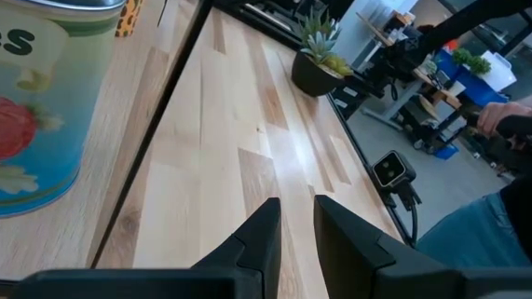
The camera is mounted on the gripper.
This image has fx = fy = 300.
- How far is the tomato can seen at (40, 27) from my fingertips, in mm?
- About 95 millimeters
